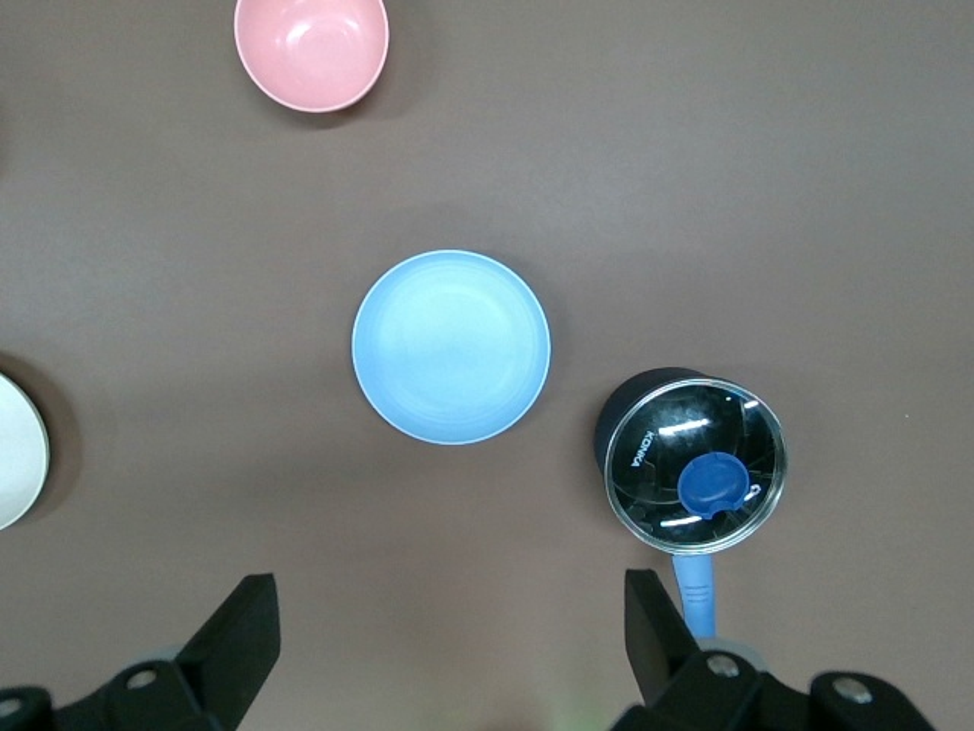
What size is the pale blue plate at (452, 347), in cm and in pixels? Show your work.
True size ≈ 20.2 cm
Edges: (352, 347), (551, 347)
Size in pixels = 551 - 352 = 199 px
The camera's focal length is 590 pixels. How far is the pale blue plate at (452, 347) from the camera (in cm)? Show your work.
Depth = focal length × true size / size in pixels = 590 × 20.2 / 199 = 59.9 cm
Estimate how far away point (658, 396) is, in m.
0.54
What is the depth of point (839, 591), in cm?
66.4
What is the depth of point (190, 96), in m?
0.58
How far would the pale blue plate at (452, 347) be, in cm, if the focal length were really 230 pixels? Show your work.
Depth = focal length × true size / size in pixels = 230 × 20.2 / 199 = 23.3 cm
